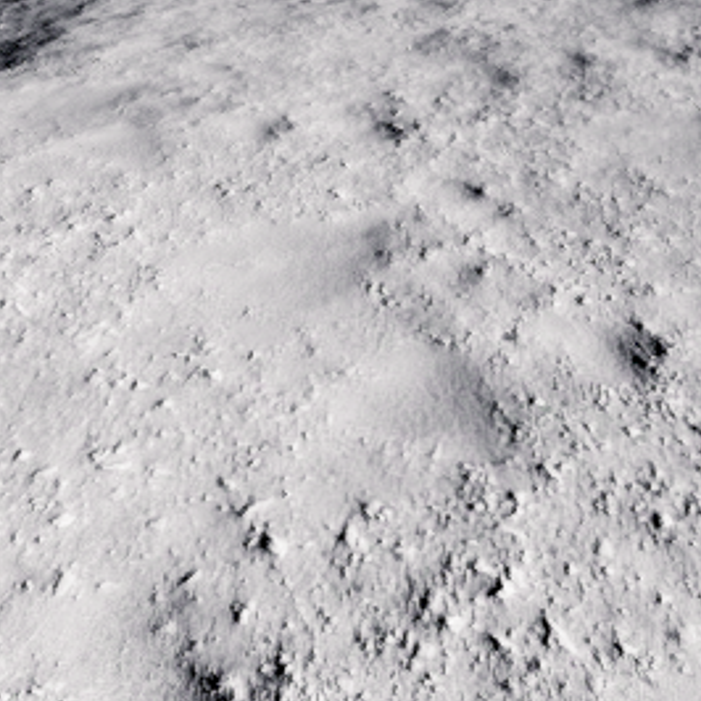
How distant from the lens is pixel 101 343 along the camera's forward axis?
5.20 meters

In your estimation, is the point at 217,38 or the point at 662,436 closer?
the point at 662,436

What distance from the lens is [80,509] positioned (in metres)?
4.15

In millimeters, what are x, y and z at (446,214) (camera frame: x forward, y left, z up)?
(6527, -749, 1047)

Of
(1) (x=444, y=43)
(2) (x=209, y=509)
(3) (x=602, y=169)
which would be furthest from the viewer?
(1) (x=444, y=43)

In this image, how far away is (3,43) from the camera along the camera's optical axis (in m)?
11.9

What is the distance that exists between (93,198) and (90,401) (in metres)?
2.43

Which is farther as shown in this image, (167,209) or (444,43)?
(444,43)

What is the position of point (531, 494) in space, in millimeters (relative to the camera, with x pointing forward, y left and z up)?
(4150, -898, -713)

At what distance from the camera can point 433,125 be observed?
806cm

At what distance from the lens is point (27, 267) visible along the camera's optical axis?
5.86 meters

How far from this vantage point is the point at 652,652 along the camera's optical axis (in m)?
3.45

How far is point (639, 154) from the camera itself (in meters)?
7.45

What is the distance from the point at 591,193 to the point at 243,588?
4.63m

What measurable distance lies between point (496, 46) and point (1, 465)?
829 cm

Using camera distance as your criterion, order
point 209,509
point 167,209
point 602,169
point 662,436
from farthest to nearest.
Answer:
point 602,169
point 167,209
point 662,436
point 209,509

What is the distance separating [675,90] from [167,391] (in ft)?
21.6

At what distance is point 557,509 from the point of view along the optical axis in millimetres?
4065

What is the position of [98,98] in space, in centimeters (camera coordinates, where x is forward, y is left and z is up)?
(869, 255, 256)

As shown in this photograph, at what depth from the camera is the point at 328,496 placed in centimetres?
417

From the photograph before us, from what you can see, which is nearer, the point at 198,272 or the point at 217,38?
the point at 198,272

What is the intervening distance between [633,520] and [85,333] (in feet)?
11.2

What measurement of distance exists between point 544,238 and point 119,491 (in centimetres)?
364
